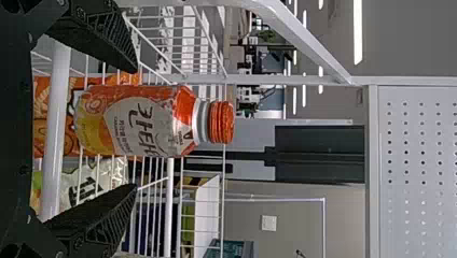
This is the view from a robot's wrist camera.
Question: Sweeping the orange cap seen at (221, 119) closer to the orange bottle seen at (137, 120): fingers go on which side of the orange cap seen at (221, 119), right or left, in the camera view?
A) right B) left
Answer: A

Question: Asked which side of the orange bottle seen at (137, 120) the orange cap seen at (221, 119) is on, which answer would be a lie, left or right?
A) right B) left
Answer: B

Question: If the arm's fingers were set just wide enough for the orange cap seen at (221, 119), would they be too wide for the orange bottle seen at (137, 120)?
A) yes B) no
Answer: B

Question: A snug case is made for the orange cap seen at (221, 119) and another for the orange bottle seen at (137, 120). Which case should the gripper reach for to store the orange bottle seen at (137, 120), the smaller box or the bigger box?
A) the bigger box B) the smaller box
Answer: A

